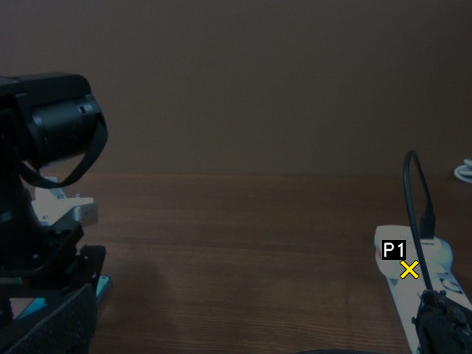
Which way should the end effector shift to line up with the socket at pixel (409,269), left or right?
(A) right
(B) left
(A)
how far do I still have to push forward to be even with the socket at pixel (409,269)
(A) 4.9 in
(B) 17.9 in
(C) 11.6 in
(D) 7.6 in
(D)
